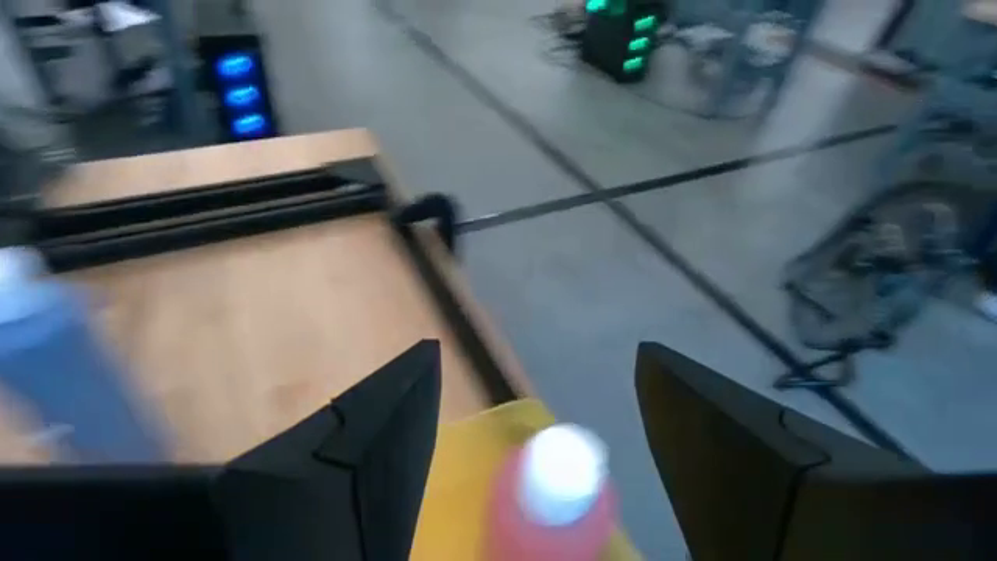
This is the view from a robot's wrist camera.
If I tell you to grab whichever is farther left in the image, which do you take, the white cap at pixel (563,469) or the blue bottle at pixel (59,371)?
The blue bottle
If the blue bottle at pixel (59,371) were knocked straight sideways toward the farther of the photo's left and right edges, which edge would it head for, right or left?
Right
